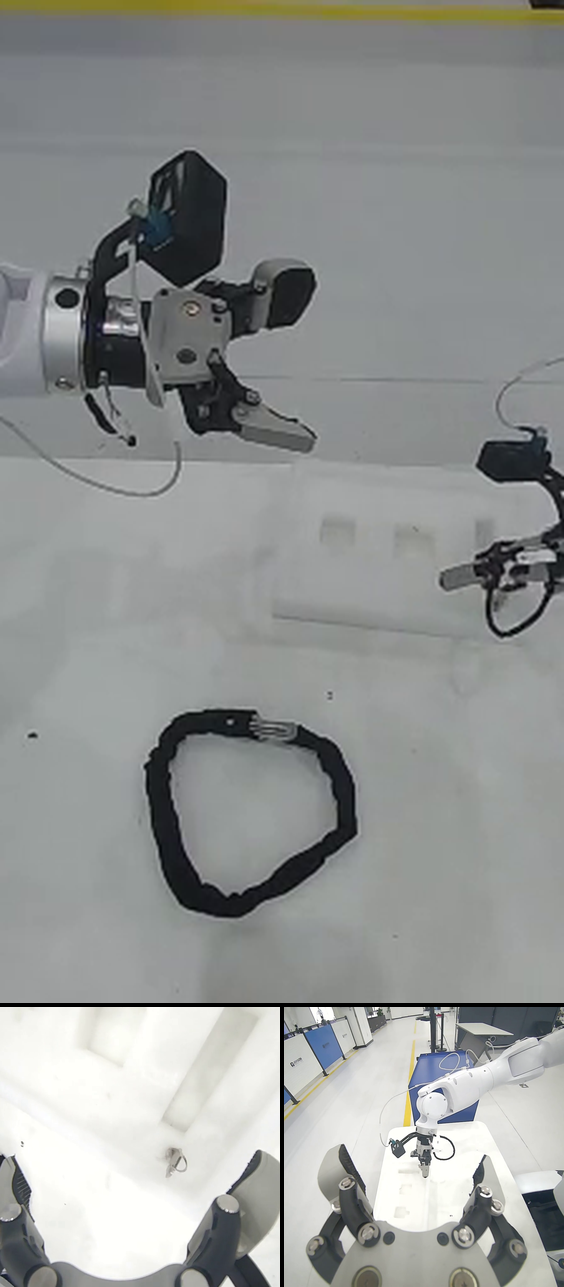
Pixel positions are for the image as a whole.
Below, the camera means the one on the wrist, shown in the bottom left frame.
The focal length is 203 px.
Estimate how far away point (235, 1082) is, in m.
0.14
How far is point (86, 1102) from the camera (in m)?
0.19
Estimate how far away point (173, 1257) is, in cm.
25.6
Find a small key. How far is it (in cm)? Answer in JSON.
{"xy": [174, 1160], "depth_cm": 17.0}
